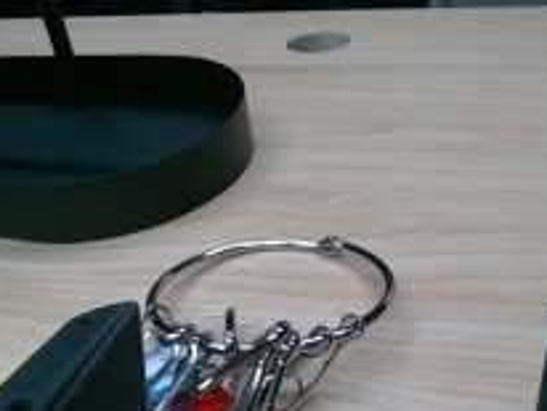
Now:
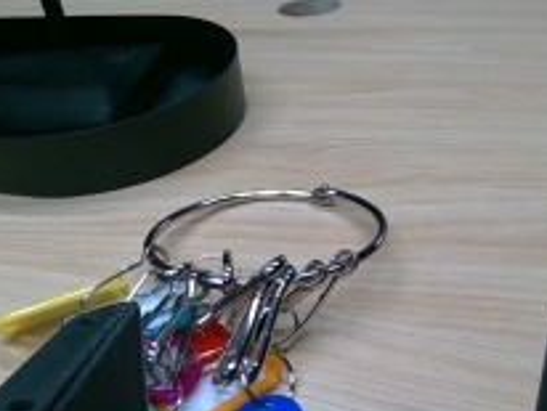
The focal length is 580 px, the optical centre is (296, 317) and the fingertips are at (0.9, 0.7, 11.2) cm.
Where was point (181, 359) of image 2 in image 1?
out of view
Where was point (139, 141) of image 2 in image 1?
[144, 187]
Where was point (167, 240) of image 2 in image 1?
[170, 293]
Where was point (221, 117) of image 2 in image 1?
[228, 163]
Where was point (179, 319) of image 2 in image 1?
[180, 385]
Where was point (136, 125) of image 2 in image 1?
[142, 172]
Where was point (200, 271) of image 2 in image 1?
[202, 335]
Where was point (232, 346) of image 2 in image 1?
out of view
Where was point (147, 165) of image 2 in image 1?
[152, 211]
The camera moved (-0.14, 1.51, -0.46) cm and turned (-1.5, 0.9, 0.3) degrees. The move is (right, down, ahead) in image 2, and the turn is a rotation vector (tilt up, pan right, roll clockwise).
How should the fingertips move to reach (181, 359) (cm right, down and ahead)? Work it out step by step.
In image 1: out of view, so can't triangulate
Estimated depth ≈ 16.8 cm
Right of the camera = (x - centre x) * depth / focal length = (181 - 296) * 16.8 / 580 = -3.3 cm
Down from the camera = (y - centre y) * depth / focal length = (359 - 317) * 16.8 / 580 = 1.2 cm
From the fingertips = (right, down, depth) - fingertips = (-3.3, 1.2, 16.8) - (0.9, 0.7, 11.2) = (-4.2, 0.5, 5.6) cm
Between the fingers? no
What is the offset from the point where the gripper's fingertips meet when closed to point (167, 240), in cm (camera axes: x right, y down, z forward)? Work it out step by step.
In image 1: (170, 293)
Lens distortion: small
Corrected for the turn = (170, 293) rotated by (1.5, -0.9, -0.3) degrees = (160, 278)
Parallax in y = 278 - 240 = 38 px
Pixels from centre = 278 - 317 = -39 px
Depth = (focal length * move down - pixels from centre * move ahead) / parallax = (580 * 1.51 - (-39) * (-0.46)) / 38 = (875.8 - 17.94) / 38 = 857.86 / 38 = 22.6 cm
Right of the camera = (x - centre x) * depth / focal length = (167 - 296) * 22.6 / 580 = -5.0 cm
Down from the camera = (y - centre y) * depth / focal length = (240 - 317) * 22.6 / 580 = -3.0 cm
From the fingertips = (right, down, depth) - fingertips = (-5.0, -3.0, 22.6) - (0.9, 0.7, 11.2) = (-5.9, -3.7, 11.4) cm
Between the fingers? no
